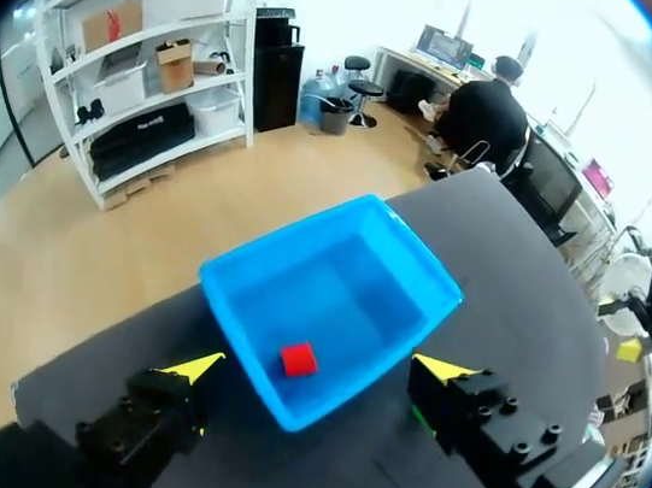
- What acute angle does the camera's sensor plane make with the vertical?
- 52°
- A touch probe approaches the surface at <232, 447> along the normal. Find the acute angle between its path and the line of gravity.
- 0°
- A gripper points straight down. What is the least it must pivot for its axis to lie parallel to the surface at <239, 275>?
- 4°
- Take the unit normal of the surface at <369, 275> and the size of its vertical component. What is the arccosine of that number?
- 2°
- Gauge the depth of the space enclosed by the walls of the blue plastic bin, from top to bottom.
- 7.2 centimeters
